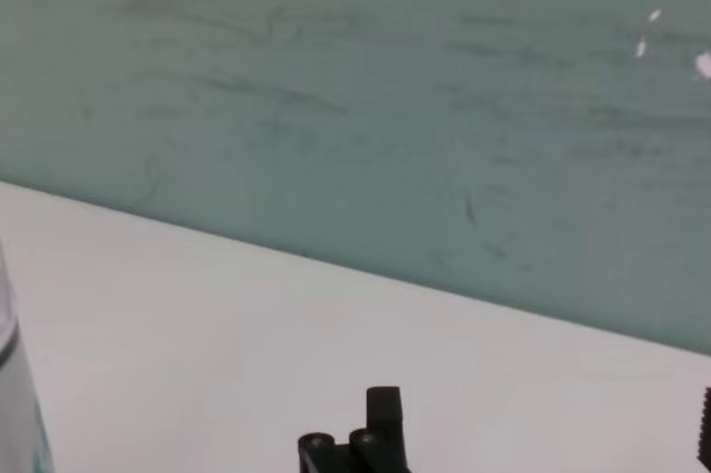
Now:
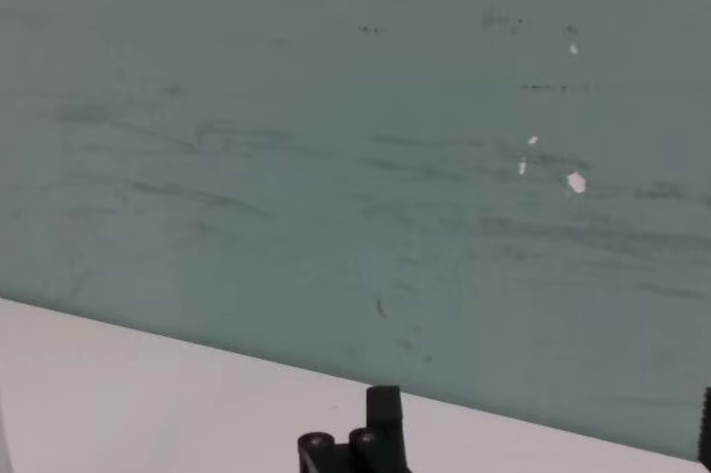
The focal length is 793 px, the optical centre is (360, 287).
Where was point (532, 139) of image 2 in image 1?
[654, 15]
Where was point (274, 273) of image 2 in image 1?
[352, 176]
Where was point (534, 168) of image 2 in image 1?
[655, 49]
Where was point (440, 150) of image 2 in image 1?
[543, 30]
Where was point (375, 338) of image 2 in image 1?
[463, 246]
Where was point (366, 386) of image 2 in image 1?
[452, 299]
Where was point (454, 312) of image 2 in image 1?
[552, 218]
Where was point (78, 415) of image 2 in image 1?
[154, 326]
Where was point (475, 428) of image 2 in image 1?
[574, 347]
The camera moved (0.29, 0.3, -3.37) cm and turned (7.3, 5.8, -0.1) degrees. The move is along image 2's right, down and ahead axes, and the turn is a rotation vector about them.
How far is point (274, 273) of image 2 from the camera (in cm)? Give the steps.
In image 1: (352, 176)
Lens distortion: small
Without the rotation = (352, 176) rotated by (-7.3, -5.8, 0.1) degrees = (272, 277)
Parallax in y = 277 − 273 = 4 px, too small to triangulate
Estimated depth ≈ 47.7 cm
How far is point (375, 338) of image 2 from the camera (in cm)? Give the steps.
In image 1: (463, 246)
Lens distortion: small
Without the rotation = (463, 246) rotated by (-7.3, -5.8, 0.1) degrees = (382, 347)
Parallax in y = 347 − 338 = 9 px, too small to triangulate
Estimated depth ≈ 45.0 cm
